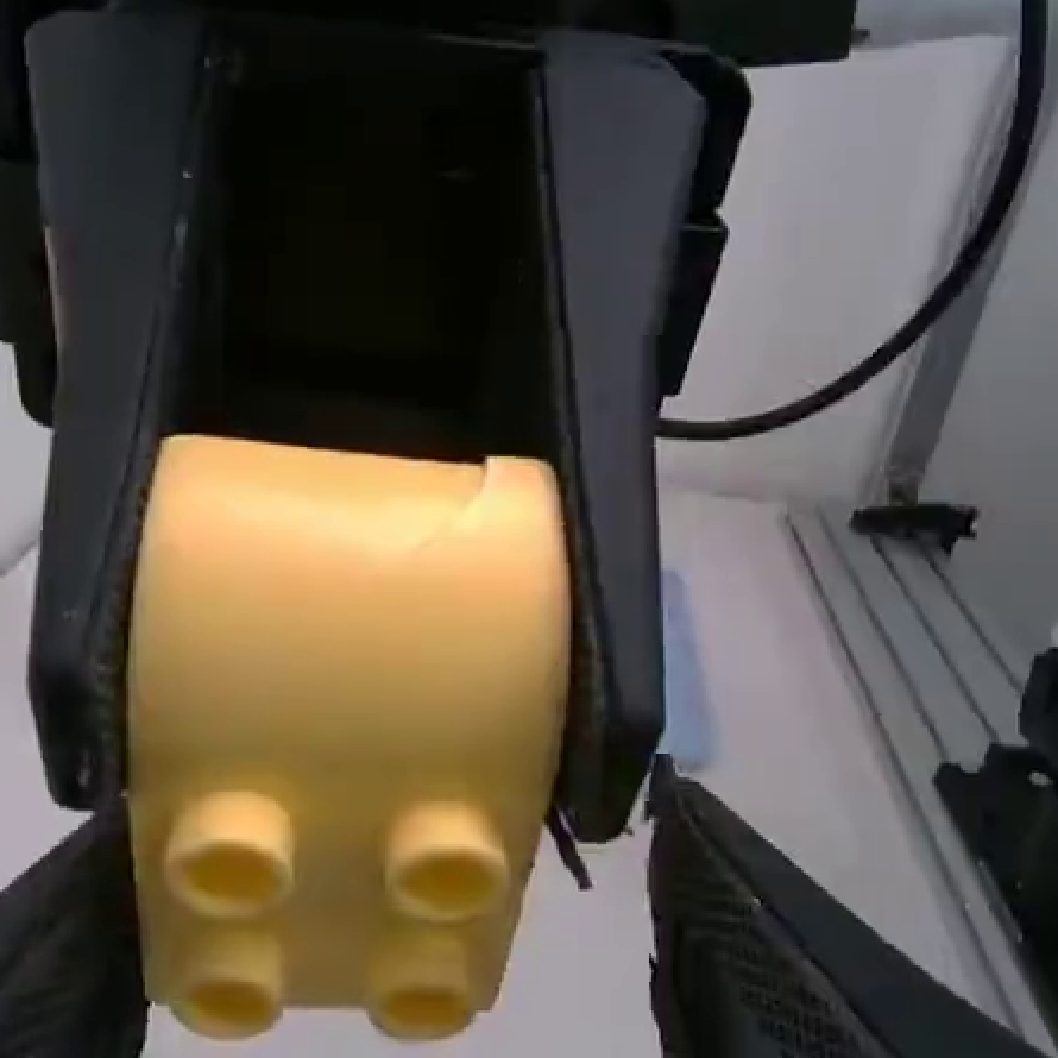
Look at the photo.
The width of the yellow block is 30 millimetres.
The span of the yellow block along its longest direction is 47 millimetres.
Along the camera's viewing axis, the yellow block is 65 millimetres out.
